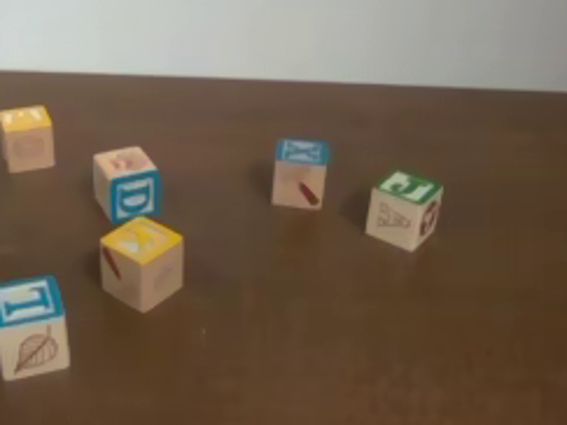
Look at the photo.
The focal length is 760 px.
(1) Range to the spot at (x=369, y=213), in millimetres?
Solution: 440 millimetres
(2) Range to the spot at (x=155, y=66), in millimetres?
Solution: 613 millimetres
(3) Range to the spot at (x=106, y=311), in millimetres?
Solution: 370 millimetres
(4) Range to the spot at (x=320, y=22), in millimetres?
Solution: 601 millimetres
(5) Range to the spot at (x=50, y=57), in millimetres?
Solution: 604 millimetres
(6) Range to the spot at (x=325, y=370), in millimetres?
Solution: 351 millimetres
